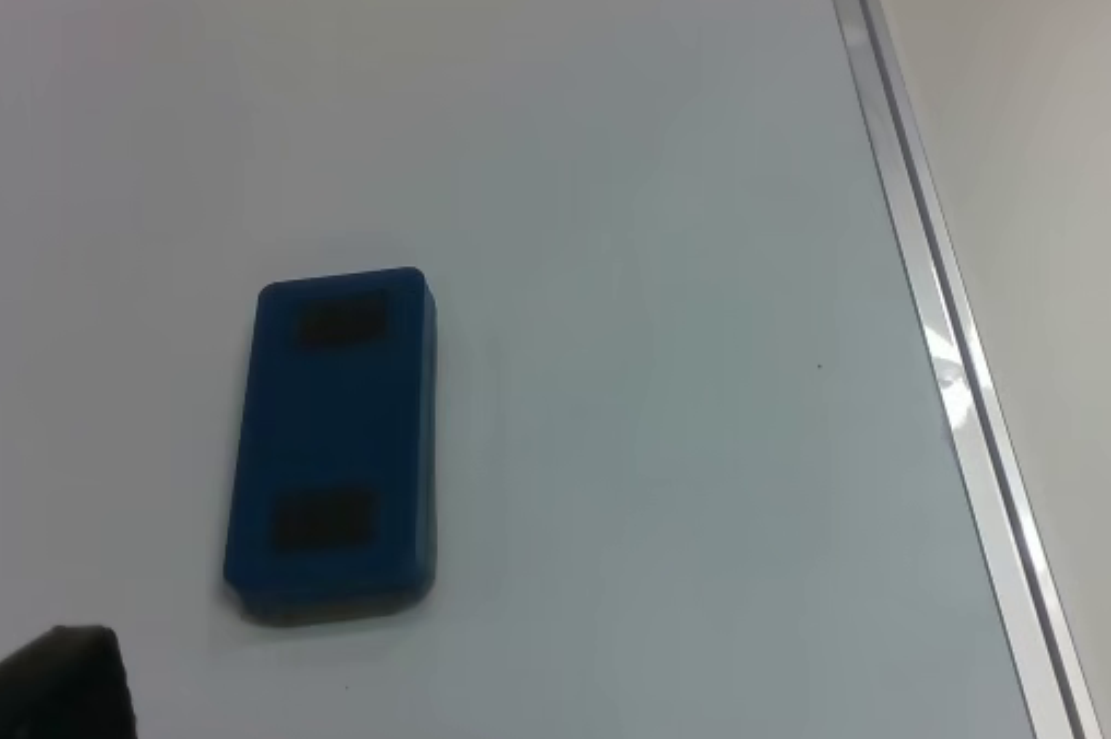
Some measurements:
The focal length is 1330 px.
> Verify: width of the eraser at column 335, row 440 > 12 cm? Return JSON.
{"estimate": false}
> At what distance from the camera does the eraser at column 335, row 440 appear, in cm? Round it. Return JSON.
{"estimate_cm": 40}
